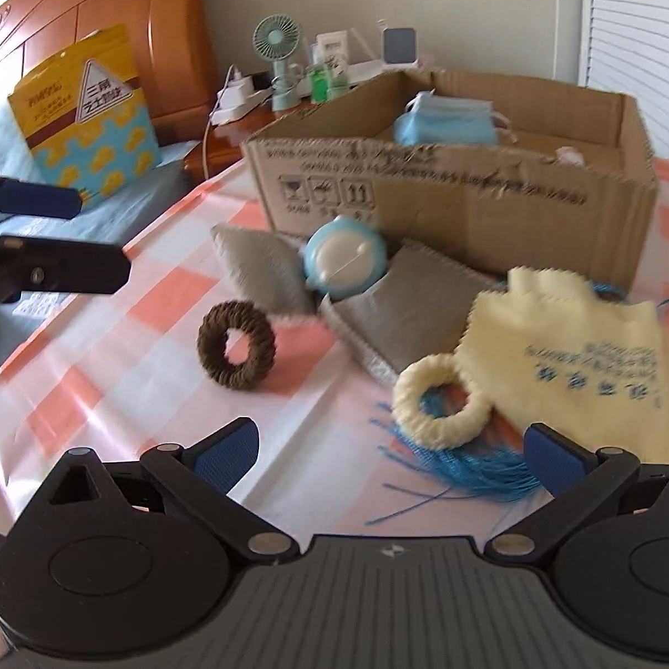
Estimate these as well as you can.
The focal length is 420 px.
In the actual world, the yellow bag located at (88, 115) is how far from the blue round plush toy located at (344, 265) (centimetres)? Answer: 68.1 centimetres
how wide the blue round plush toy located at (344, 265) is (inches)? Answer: 1.7 inches
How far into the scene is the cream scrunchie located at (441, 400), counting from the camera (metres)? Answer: 0.175 metres
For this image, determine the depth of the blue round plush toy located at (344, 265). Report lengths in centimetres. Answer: 20.7 centimetres
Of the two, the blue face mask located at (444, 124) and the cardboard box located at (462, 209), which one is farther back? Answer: the blue face mask
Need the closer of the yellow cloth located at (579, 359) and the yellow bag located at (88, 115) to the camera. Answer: the yellow cloth
